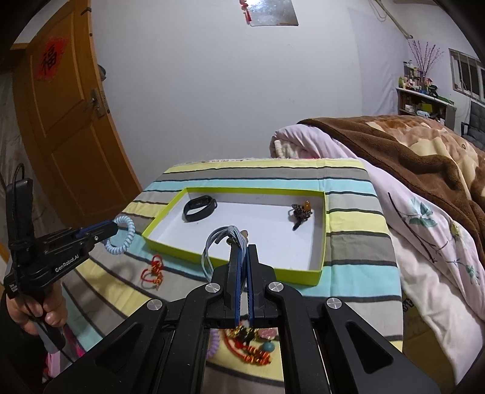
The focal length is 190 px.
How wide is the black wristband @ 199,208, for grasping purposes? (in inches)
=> 2.8 in
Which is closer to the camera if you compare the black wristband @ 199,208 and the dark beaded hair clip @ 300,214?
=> the dark beaded hair clip
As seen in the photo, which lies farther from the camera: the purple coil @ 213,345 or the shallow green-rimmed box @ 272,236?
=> the shallow green-rimmed box
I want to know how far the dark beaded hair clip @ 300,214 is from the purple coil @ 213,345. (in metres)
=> 0.216 m
